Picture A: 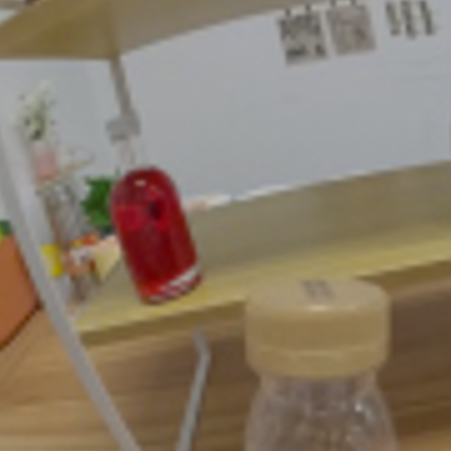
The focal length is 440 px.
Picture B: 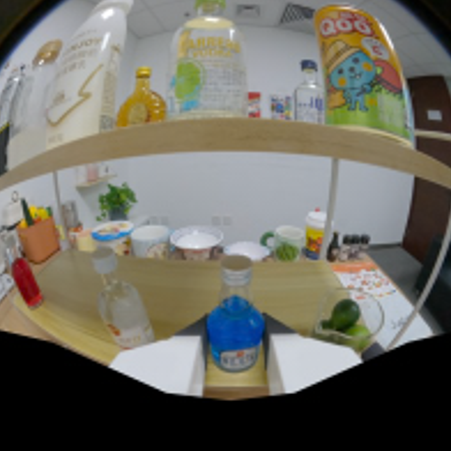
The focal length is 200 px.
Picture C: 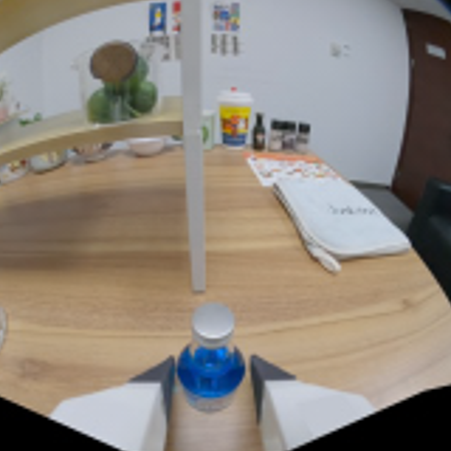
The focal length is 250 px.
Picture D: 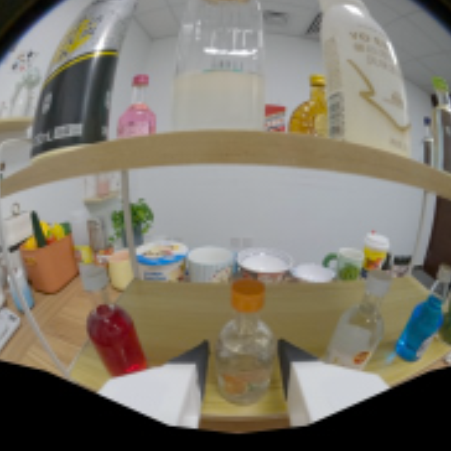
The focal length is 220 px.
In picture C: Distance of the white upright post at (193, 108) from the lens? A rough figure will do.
5 inches
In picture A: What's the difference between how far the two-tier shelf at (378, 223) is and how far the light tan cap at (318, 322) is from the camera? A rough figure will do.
7 inches
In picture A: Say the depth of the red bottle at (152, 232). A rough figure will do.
9 inches
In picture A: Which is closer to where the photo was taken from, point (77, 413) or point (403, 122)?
point (77, 413)
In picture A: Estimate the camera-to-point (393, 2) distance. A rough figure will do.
68 inches
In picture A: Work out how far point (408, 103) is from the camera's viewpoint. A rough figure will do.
73 inches
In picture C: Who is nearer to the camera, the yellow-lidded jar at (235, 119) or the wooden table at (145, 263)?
the wooden table
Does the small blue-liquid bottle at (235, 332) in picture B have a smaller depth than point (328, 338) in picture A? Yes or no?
no
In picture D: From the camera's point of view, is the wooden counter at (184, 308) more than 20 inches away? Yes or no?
no
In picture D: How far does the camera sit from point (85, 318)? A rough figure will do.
16 inches
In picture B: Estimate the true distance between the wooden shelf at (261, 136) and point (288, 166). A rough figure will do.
76 inches
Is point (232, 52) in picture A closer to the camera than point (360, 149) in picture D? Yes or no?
no
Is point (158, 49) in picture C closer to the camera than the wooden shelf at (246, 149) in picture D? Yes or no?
no
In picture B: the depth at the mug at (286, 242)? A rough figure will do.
21 inches
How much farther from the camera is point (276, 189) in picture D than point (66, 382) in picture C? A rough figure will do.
69 inches
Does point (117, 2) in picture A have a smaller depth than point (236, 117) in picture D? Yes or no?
no
